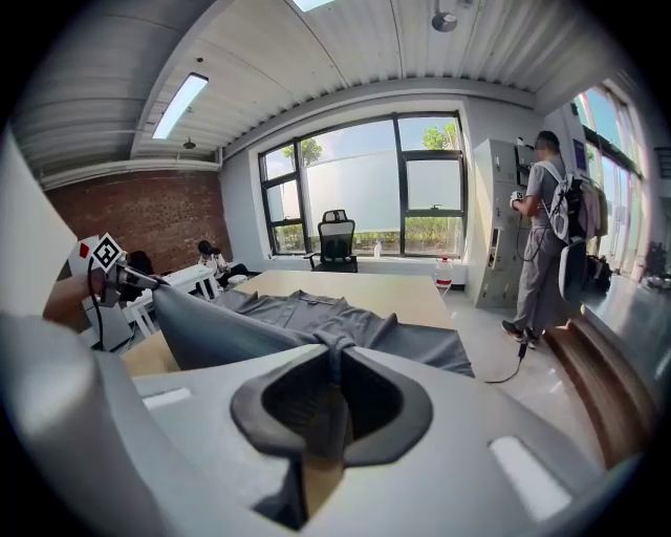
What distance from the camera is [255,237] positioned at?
119.82 inches

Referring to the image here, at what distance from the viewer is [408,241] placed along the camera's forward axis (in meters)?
2.34

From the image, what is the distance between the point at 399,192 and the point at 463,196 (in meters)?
0.94

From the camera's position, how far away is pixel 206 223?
2792 mm

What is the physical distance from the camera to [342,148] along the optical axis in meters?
2.21

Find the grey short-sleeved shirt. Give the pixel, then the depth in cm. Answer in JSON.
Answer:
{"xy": [299, 313], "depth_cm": 53.3}

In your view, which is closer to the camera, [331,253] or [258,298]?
[258,298]

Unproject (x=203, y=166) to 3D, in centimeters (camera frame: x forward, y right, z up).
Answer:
(228.8, -266.4, 207.5)

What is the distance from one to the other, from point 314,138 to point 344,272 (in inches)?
94.75

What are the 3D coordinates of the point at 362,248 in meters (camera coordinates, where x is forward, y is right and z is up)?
(2.681, 0.452, 0.361)

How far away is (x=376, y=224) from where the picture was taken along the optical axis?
2436 mm

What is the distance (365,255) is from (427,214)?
3.859 feet

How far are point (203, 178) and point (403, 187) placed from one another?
13.015ft

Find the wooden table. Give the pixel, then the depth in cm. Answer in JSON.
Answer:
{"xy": [407, 298], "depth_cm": 55.3}

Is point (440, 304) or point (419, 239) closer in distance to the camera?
point (440, 304)

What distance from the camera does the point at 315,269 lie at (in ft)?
6.63

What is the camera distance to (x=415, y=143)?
5.890 ft

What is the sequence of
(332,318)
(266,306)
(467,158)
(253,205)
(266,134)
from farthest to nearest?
(253,205) → (266,134) → (467,158) → (266,306) → (332,318)

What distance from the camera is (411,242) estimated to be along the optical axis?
2.33m
